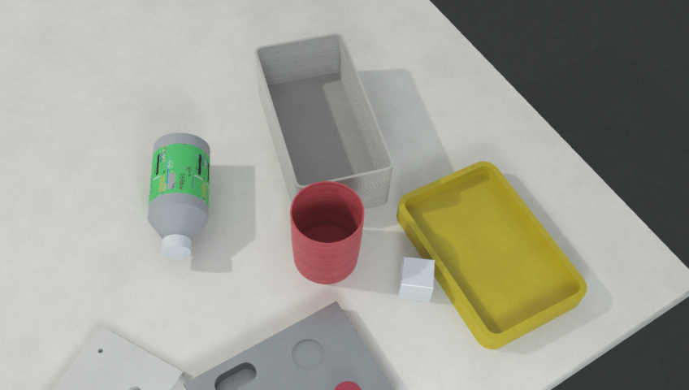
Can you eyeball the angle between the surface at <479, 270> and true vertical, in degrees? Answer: 90°
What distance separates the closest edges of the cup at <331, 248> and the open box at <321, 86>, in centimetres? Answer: 1cm
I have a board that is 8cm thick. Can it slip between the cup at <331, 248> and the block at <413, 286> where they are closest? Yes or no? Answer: no
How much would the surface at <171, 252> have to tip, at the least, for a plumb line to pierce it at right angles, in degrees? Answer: 90°
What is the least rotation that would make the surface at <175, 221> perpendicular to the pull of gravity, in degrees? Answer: 36°
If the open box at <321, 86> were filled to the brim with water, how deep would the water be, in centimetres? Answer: 7cm
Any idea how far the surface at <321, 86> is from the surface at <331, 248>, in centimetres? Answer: 29cm
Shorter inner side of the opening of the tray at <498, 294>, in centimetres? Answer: 12cm
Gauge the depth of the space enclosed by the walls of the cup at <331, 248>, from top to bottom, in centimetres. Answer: 8cm
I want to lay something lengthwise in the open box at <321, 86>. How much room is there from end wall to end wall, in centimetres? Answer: 20cm
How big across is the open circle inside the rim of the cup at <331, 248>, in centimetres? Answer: 7cm
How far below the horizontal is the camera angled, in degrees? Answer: 57°
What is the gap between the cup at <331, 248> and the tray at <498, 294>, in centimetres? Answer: 6cm
